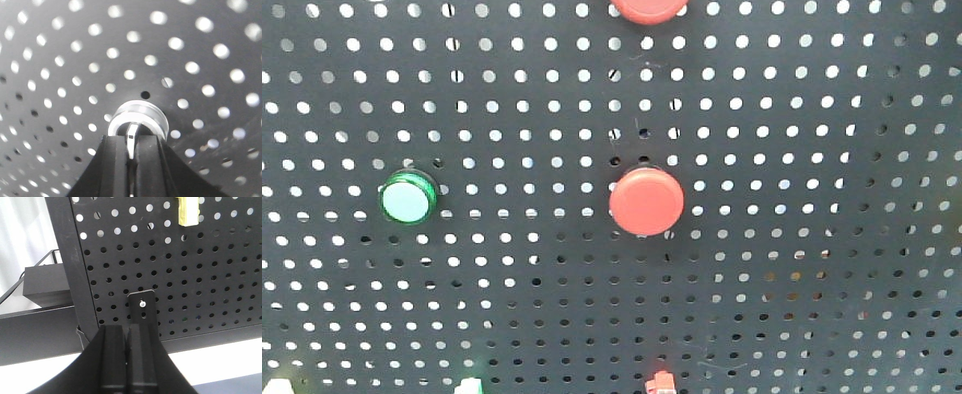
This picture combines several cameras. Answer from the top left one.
Of the point at x=155, y=190 and the knob near x=140, y=114, the one in front from the camera's view is the point at x=155, y=190.
In terms of distance to the camera, between the point at x=85, y=91 and the point at x=43, y=138 the larger belongs to the point at x=43, y=138.
The range offset of the point at x=55, y=64 beyond the point at x=180, y=30 is 0.026 m.
Going straight from the knob near x=140, y=114 to the black pegboard near x=79, y=61 covers 0.051 m.
The range from the camera to the black pegboard near x=79, y=61 is 0.133 m.
The distance between the lens and the point at x=223, y=126 is 0.128 m.
